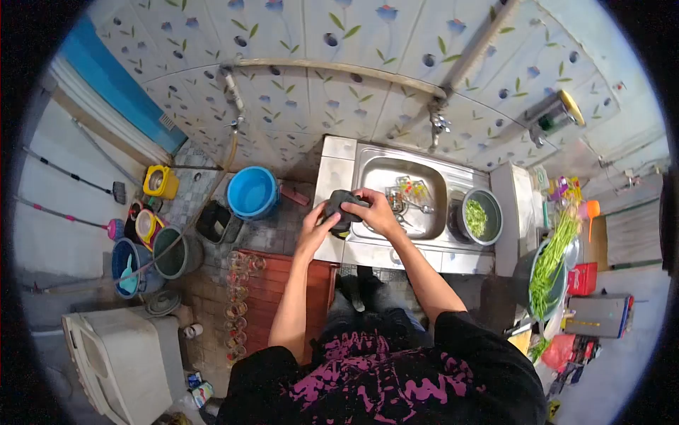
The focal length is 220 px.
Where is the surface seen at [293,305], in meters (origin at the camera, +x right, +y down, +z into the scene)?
(-0.109, 0.176, 0.420)

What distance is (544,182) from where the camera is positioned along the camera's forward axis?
2.742 ft

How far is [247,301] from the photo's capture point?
0.78 metres

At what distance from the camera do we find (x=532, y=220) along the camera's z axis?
2.278 ft

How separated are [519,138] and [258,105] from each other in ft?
3.25

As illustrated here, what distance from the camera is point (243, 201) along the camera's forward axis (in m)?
1.29

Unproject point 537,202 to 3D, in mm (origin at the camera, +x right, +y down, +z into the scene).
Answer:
(1373, -132, 1091)

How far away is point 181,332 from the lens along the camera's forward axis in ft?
3.50

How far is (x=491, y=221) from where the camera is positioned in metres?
0.79

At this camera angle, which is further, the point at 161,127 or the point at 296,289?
the point at 161,127

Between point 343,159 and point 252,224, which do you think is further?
point 252,224

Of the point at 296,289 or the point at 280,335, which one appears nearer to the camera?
the point at 280,335

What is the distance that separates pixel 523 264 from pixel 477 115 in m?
0.61

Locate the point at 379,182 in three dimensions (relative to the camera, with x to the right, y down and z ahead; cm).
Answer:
(14.5, -16.4, 91.1)

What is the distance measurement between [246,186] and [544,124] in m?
1.49

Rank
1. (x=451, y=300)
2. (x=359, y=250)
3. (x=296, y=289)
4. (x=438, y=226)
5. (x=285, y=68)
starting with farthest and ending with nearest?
(x=438, y=226) > (x=359, y=250) > (x=285, y=68) > (x=296, y=289) > (x=451, y=300)

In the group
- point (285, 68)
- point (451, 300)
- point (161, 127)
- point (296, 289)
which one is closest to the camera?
point (451, 300)

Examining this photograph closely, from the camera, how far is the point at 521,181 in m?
0.72

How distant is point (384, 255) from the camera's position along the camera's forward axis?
0.76m

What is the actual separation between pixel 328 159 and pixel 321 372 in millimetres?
710

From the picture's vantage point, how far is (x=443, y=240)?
828 mm

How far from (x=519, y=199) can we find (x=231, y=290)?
1240 millimetres

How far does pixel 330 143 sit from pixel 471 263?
0.77 m
